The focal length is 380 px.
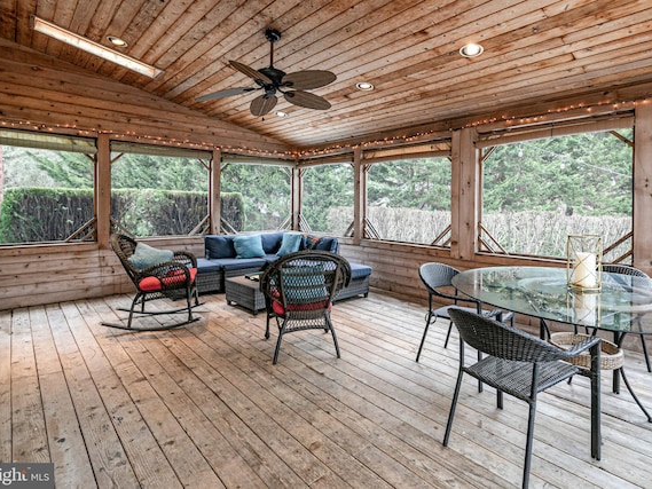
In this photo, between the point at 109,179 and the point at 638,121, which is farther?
the point at 109,179

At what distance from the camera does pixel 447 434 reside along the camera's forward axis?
6.88ft

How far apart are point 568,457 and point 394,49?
3.44 metres

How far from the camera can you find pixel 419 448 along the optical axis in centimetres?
209

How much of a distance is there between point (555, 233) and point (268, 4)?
3996 mm

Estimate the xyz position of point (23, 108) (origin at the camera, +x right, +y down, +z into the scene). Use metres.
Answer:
(-3.88, -1.75, 5.07)

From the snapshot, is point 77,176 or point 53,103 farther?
point 77,176

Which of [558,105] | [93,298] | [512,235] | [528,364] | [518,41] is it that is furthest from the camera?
[93,298]

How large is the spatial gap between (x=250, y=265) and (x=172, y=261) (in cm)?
175

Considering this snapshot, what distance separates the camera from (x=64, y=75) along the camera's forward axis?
532 centimetres

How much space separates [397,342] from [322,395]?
1.28 m

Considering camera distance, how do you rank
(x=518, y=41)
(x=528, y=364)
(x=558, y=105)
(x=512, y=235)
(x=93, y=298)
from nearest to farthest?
(x=528, y=364) < (x=518, y=41) < (x=558, y=105) < (x=512, y=235) < (x=93, y=298)

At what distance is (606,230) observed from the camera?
4038mm

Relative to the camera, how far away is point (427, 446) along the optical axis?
6.93 feet

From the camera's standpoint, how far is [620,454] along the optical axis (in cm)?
200

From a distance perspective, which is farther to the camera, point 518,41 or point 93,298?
point 93,298

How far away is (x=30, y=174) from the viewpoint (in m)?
5.93

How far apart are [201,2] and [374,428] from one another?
3.69 m

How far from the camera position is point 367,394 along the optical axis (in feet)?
8.93

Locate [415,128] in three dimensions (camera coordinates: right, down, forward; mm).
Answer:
(1317, -1701, 5560)

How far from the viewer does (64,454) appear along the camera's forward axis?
2.11 metres

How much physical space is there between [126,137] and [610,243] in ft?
21.3

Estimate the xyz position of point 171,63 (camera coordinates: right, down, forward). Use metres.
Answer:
(-1.90, -2.23, 4.79)
